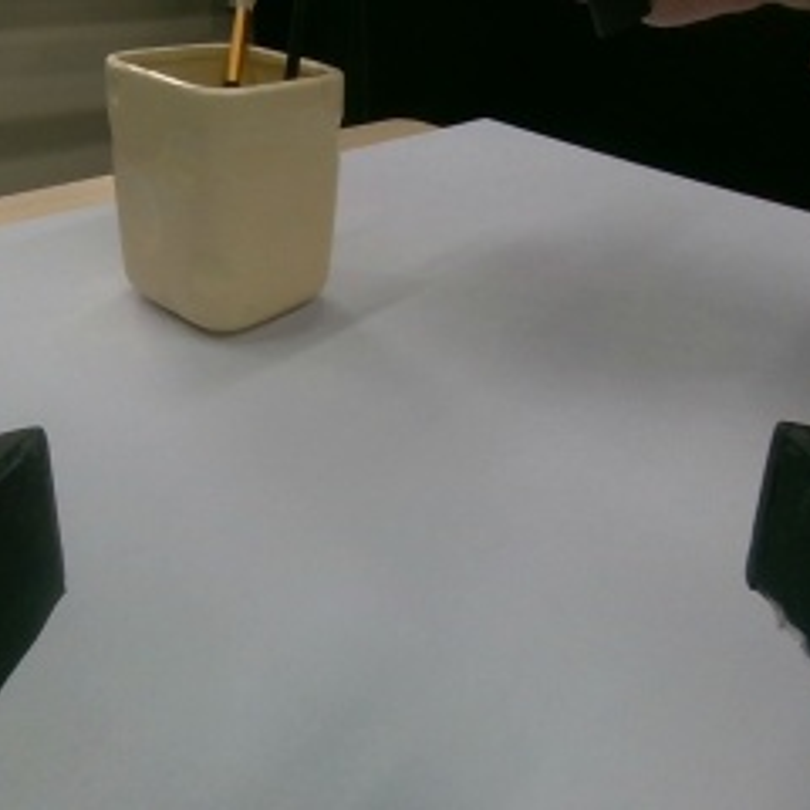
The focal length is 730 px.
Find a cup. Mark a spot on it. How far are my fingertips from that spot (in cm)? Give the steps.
Where the fingertips would meet: at (398, 448), depth ≈ 11.2 cm
Cup: at (224, 150), depth ≈ 28.2 cm
Ahead = object depth − fingertip depth = 28.2 − 11.2 = 17.0 cm
Right of the fingertips ≈ -5.1 cm
Down from the fingertips ≈ -10.5 cm
Total distance = √(ahead² + right² + down²) = √(17.0² + (-5.1)² + (-10.5)²) = 20.6 cm
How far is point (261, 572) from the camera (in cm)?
22.5
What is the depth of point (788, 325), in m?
0.389
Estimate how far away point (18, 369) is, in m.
0.304
